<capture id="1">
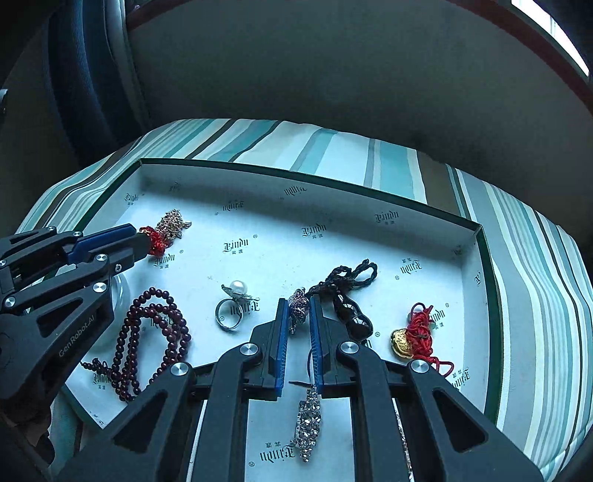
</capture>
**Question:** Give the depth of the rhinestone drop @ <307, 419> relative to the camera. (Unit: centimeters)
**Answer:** 9

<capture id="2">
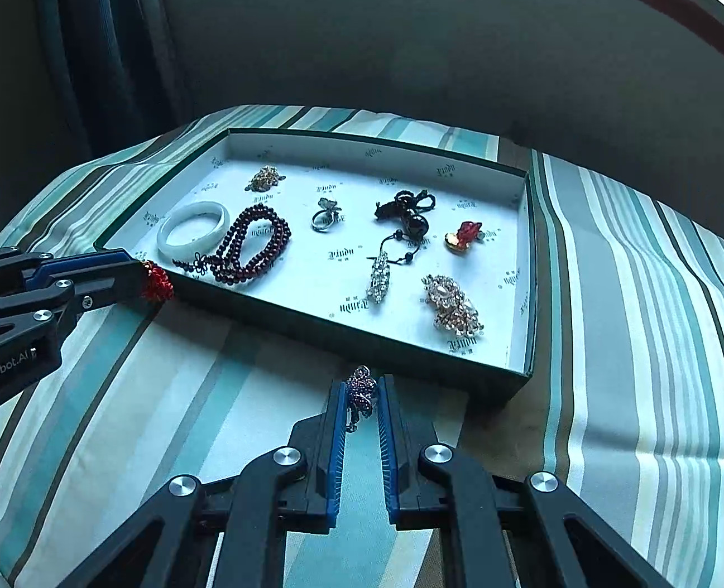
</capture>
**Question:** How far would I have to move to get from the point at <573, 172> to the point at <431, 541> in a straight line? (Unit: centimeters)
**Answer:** 47

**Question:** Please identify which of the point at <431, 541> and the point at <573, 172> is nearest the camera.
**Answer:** point at <431, 541>

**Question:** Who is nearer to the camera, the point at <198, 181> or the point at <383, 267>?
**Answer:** point at <383, 267>

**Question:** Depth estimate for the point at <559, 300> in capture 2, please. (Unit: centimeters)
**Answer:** 22

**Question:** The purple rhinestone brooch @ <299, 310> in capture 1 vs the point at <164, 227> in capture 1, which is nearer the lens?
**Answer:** purple rhinestone brooch @ <299, 310> in capture 1

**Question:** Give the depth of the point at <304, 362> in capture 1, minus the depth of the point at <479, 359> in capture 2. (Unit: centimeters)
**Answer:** -8

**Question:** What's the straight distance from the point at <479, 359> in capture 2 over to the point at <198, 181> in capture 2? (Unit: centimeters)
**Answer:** 33

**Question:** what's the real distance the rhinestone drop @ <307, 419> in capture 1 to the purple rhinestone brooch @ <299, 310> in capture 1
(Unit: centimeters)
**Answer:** 6

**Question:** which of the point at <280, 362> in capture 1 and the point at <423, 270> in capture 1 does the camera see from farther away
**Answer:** point at <423, 270> in capture 1

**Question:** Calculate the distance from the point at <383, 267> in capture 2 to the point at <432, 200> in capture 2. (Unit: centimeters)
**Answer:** 10

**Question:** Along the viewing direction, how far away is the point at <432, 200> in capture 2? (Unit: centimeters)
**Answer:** 29

